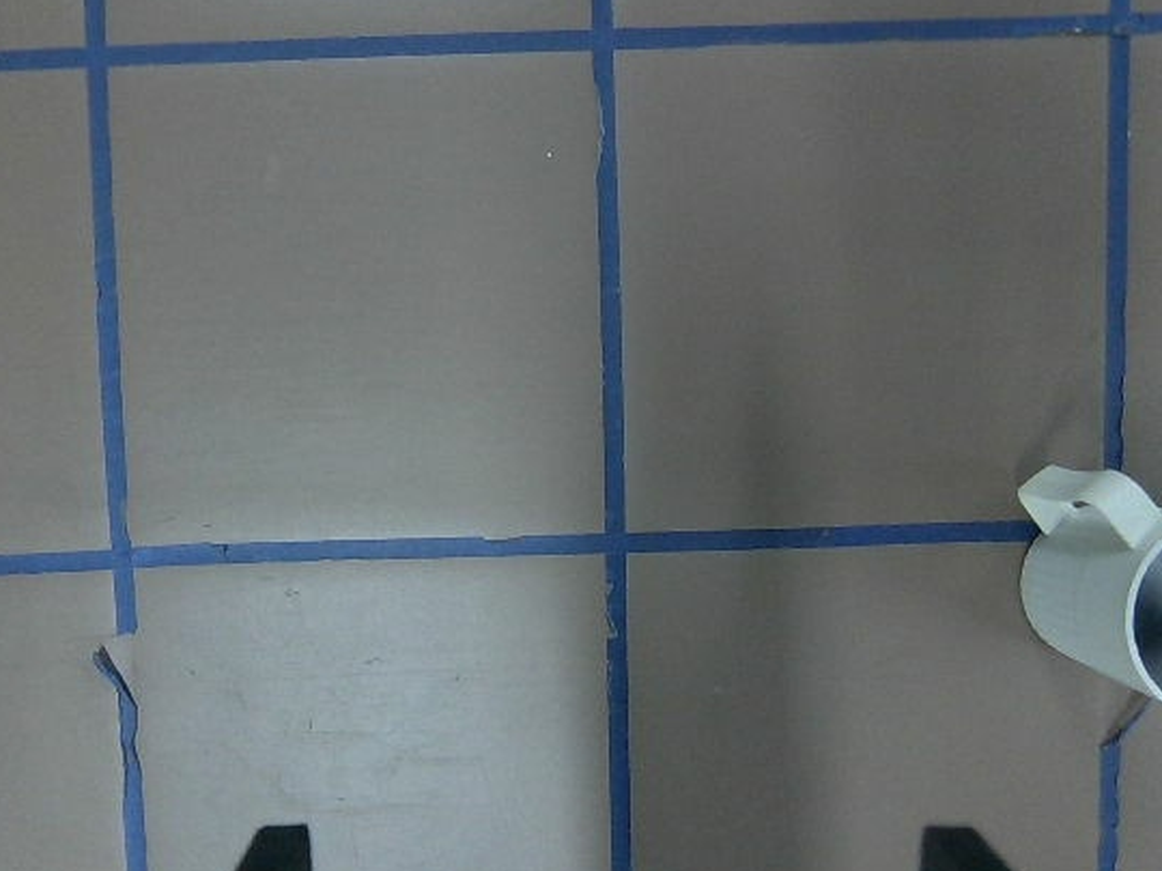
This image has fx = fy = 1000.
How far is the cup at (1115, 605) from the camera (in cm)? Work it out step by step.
True size ≈ 8.7 cm
Edges: (1115, 472), (1115, 680)
Apparent size = 680 - 472 = 208 px
Depth = focal length · true size / apparent size = 1000 · 8.7 / 208 = 41.8 cm
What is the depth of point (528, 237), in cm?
47.4
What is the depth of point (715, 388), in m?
0.478
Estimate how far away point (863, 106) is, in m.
0.469
